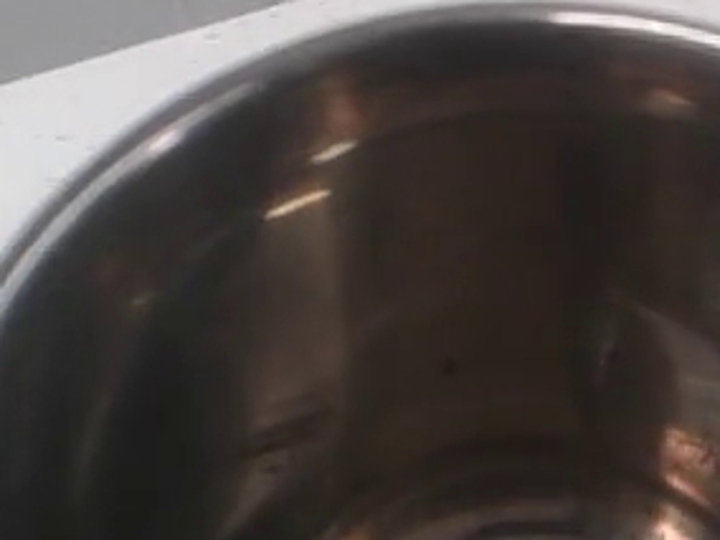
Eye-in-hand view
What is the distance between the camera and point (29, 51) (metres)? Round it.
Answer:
0.84 m.
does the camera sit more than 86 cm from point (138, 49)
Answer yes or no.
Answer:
no
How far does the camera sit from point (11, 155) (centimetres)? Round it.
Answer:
The camera is 38 cm from point (11, 155).
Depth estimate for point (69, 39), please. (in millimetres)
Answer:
Point (69, 39) sits about 848 mm away.
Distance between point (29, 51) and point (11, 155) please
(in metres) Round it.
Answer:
About 0.49 m, straight-line.
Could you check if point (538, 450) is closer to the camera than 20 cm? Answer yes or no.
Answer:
yes
